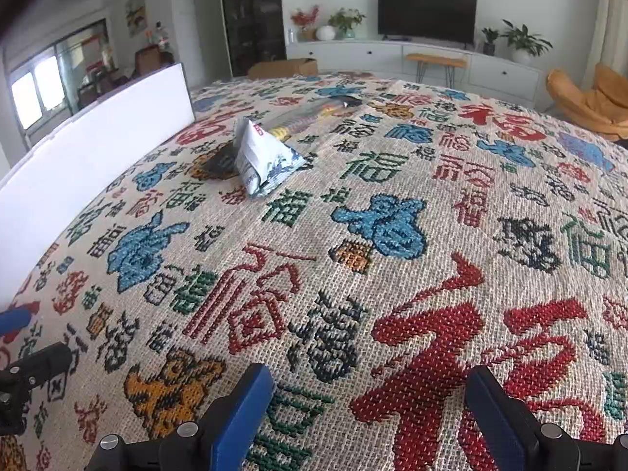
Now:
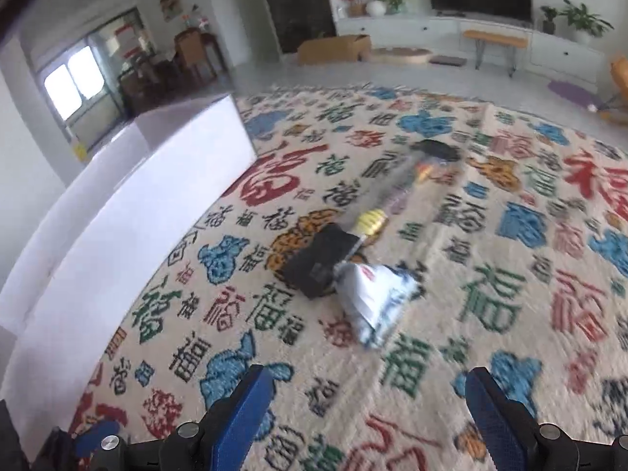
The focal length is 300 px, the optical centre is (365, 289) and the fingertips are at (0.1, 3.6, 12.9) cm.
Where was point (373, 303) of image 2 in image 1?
[260, 153]
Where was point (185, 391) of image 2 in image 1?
[94, 265]
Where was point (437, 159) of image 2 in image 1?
[341, 102]
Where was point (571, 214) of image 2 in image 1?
[461, 130]
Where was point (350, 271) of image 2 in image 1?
[245, 127]
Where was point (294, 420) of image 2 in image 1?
[178, 259]
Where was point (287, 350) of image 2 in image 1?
[187, 214]
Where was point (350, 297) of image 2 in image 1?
[242, 151]
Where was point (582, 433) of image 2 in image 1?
[488, 258]
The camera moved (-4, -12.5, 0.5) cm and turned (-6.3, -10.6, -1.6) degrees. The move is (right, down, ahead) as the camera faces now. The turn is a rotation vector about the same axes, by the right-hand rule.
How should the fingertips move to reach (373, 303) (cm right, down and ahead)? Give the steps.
Match in image 1: (260, 153)
Lens distortion: too large to triangulate
Depth: about 18.1 cm
Right of the camera = (x - centre x) * depth / focal length = (373 - 365) * 18.1 / 300 = 0.5 cm
Down from the camera = (y - centre y) * depth / focal length = (303 - 289) * 18.1 / 300 = 0.8 cm
From the fingertips = (right, down, depth) - fingertips = (0.5, 0.8, 18.1) - (0.1, 3.6, 12.9) = (0.4, -2.8, 5.2) cm
Would the fingertips close on that exact spot? no
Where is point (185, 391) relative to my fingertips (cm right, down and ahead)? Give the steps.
Match in image 1: (94, 265)
Lens distortion: too large to triangulate
Depth: about 19.4 cm
Right of the camera: about -14.1 cm
Down from the camera: about 8.0 cm
From the fingertips = (right, down, depth) - fingertips = (-14.1, 8.0, 19.4) - (0.1, 3.6, 12.9) = (-14.2, 4.4, 6.5) cm
Would the fingertips close on that exact spot? no
